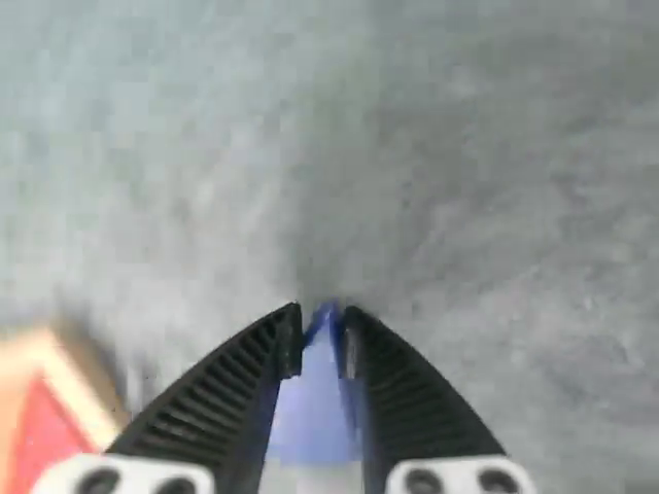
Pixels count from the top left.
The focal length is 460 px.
the point at (321, 161) depth (from camera) (millimetres): 112
point-to-point distance the tray seen at (46, 360)–the point at (594, 297) (millimetres): 145
range the point at (55, 170) to the point at (620, 71) (millimetres): 135
depth reading for the tray seen at (46, 360) (millimetres): 125
sensor-to-point at (574, 384) distance (millimetres): 129
